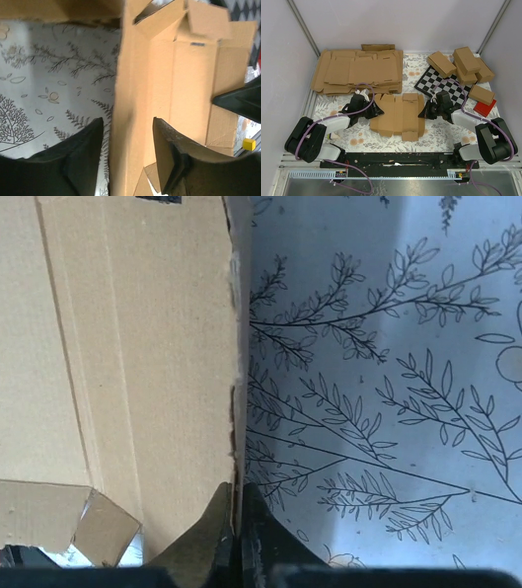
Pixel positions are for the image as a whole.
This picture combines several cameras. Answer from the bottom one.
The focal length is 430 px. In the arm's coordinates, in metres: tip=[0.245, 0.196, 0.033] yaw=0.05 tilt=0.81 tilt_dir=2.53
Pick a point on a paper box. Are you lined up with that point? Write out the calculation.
Paper box: pixel (115, 344)
Going straight down, the gripper lands at: (286, 461)
Gap right in the picture ~ -0.065 m
Gap up in the picture ~ 0.043 m
Picture right, in the arm's axes = (cos(yaw), sin(yaw)) = (cos(0.05), sin(0.05)) = (0.999, 0.050)
Picture up, in the arm's axes = (-sin(yaw), cos(yaw)) = (-0.050, 0.999)
Move = gap right * picture right + gap up * picture up = -0.065 * (0.999, 0.050) + 0.043 * (-0.050, 0.999) = (-0.067, 0.040) m
New position = tip + move = (0.245, 0.196) + (-0.067, 0.040) = (0.178, 0.236) m
Length of the move = sqrt((-0.067)**2 + 0.040**2) = 0.078 m
Lined up (within 0.02 m)? 0.078 >= 0.02, so no
